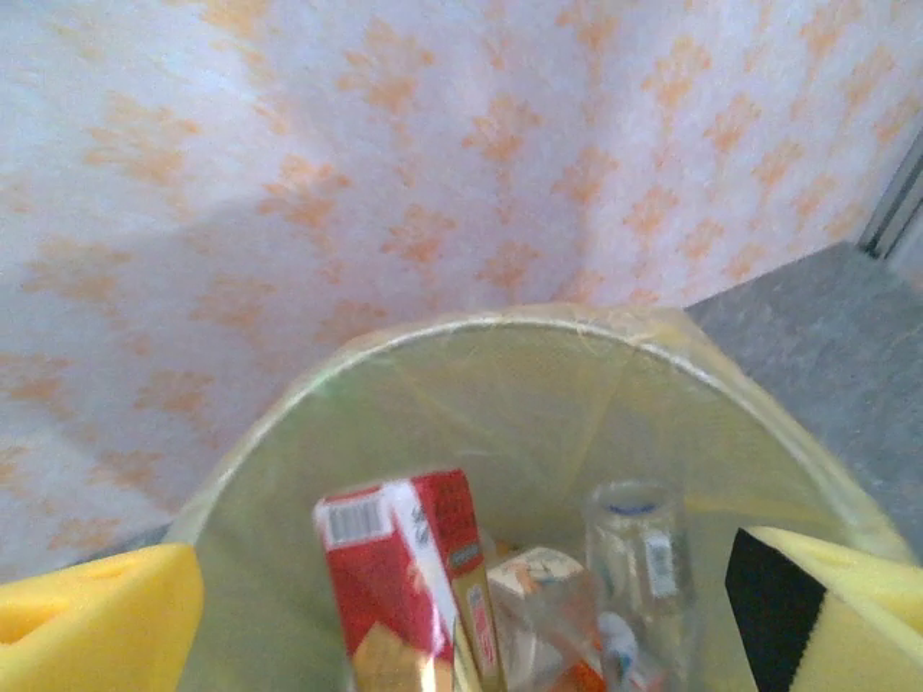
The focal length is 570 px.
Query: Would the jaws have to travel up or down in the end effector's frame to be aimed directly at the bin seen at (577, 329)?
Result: down
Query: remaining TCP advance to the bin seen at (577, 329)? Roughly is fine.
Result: around 0.18m
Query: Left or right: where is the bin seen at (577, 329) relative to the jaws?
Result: right
